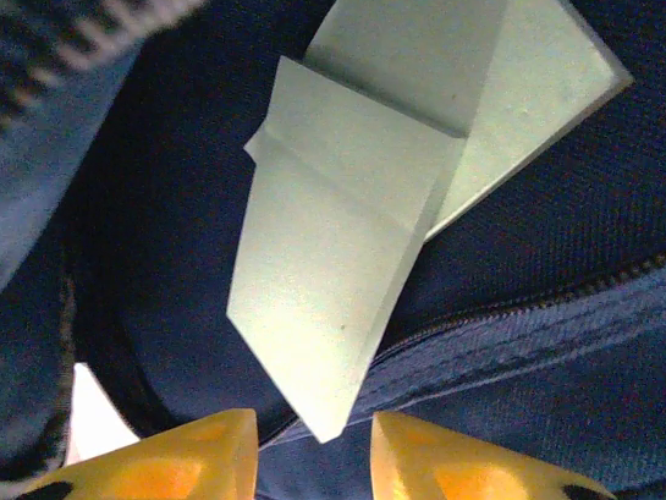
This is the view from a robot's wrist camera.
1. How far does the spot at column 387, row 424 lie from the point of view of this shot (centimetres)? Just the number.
8.2
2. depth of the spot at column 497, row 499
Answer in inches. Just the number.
2.8
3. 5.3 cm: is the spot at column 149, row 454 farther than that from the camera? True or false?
true
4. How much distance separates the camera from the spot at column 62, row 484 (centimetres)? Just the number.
6.1
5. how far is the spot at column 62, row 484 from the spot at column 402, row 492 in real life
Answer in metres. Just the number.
0.046
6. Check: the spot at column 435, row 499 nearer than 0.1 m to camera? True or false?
true
